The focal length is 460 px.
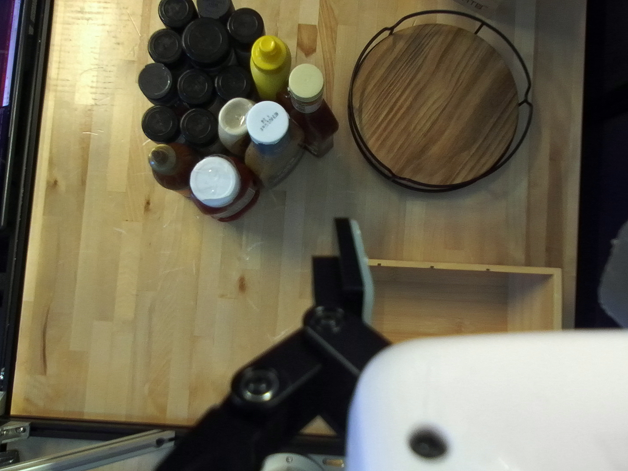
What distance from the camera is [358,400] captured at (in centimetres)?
8.7

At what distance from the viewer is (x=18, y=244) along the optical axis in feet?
2.054

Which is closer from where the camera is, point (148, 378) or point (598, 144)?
point (148, 378)

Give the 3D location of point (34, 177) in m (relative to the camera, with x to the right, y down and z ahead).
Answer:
(-0.397, -0.083, 0.635)

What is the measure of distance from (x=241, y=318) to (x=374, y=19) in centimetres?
46.6

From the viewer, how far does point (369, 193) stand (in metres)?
0.645

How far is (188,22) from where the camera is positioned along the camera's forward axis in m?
0.543

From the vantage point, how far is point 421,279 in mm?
634

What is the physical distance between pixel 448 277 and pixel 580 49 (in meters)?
0.380

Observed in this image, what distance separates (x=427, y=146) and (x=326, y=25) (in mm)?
228

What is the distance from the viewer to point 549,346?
91mm

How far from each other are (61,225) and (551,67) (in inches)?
28.76

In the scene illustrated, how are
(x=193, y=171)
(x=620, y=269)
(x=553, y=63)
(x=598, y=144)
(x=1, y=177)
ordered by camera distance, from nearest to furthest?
(x=620, y=269) → (x=193, y=171) → (x=1, y=177) → (x=553, y=63) → (x=598, y=144)

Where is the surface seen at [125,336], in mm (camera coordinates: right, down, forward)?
(-262, 140, 629)

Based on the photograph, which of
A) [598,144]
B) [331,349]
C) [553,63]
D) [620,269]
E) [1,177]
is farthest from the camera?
[598,144]

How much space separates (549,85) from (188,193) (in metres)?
0.525

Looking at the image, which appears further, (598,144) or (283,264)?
(598,144)

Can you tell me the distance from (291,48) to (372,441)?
2.136 ft

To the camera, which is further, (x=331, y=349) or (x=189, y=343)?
(x=189, y=343)

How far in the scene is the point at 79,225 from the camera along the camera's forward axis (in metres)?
0.633

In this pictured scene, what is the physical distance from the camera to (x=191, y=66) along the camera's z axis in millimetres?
544

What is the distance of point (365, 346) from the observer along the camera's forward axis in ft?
0.344

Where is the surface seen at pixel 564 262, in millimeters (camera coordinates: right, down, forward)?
(347, 38, 647)
